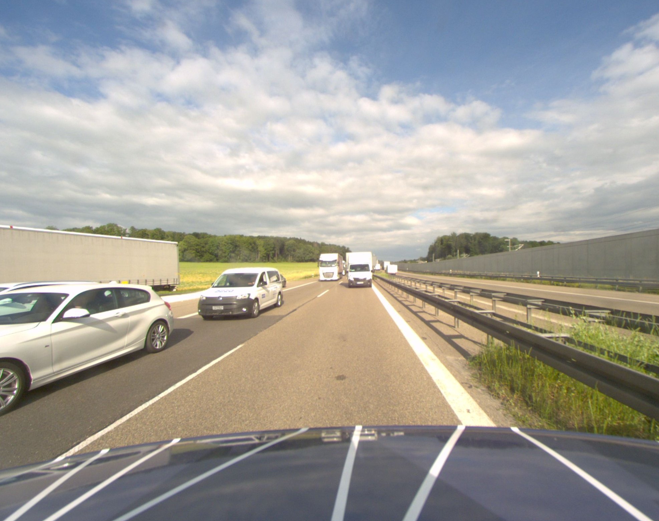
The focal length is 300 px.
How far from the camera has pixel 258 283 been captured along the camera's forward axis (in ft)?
37.2

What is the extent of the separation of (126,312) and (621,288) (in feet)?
99.5

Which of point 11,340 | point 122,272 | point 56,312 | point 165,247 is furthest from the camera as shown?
point 165,247

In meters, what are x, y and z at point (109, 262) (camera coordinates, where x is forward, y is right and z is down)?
(19.54, -12.93, 0.19)

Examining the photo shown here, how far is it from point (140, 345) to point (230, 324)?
14.7 ft

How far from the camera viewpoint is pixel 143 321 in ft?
19.8

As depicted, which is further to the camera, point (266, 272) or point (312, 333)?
point (266, 272)

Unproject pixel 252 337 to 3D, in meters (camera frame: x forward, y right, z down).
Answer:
(8.01, -1.93, 2.00)

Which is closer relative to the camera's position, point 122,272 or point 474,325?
point 474,325

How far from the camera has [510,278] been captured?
3873 centimetres

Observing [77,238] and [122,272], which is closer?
[77,238]

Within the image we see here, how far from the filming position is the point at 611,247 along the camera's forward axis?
27.5 m

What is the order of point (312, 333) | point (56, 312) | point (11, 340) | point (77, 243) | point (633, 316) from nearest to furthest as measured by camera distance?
point (11, 340) < point (56, 312) < point (312, 333) < point (633, 316) < point (77, 243)

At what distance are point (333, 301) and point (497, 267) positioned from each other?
45.4m

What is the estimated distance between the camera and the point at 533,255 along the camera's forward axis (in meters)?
40.3

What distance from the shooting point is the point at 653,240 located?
75.9 feet

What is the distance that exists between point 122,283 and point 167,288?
11.8 ft

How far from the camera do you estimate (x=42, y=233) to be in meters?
16.8

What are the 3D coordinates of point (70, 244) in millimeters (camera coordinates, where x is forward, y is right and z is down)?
(17808, -13679, -803)

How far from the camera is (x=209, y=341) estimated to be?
7.78 meters

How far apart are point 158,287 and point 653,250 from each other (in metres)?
39.6

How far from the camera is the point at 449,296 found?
16937 mm

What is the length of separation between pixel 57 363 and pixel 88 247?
17.4m
